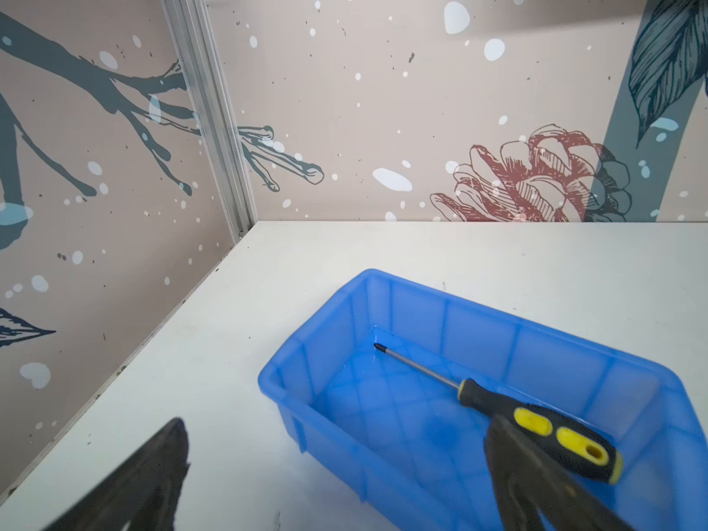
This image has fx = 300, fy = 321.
estimated depth of the bin at 416,313 - 0.246 m
screwdriver pixel - 508,408
